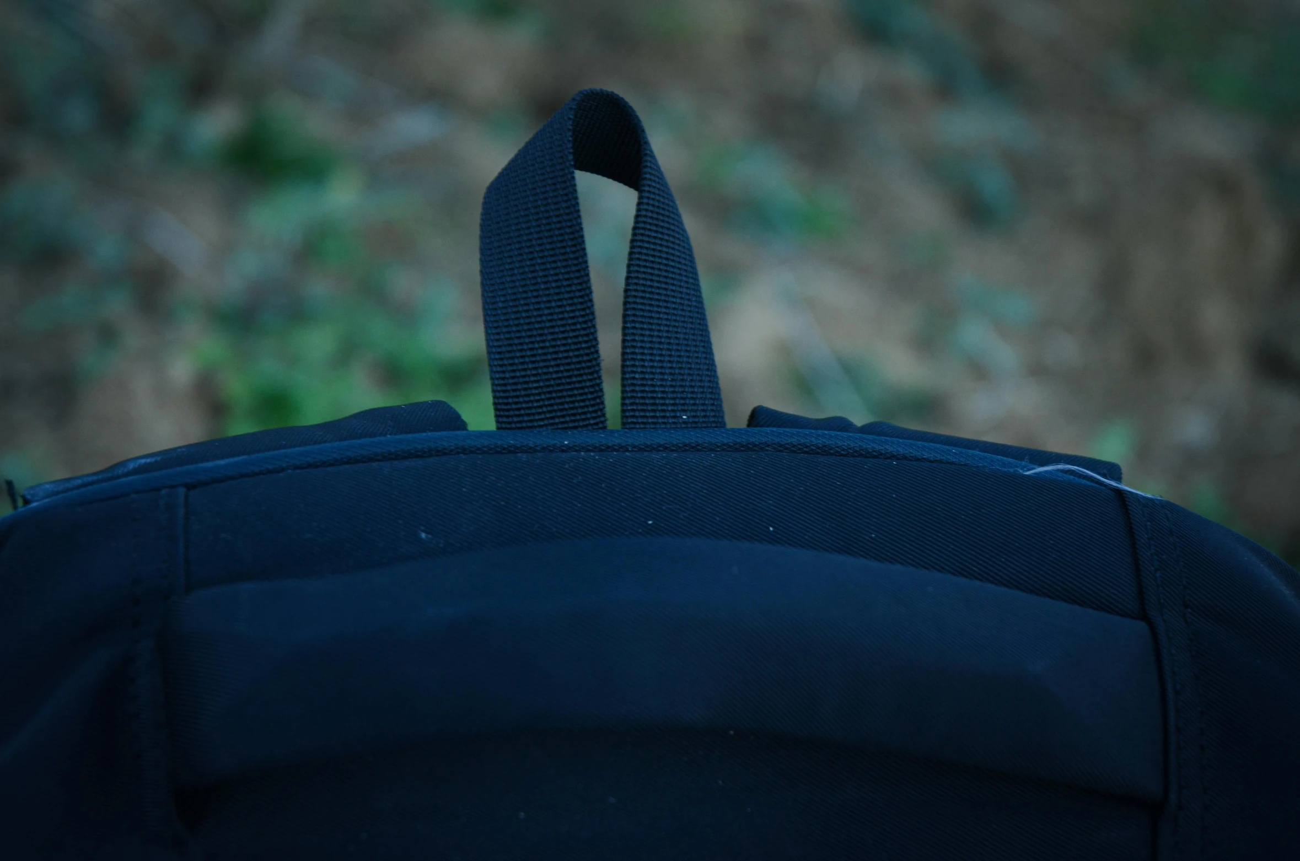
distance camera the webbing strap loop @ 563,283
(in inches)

11 inches

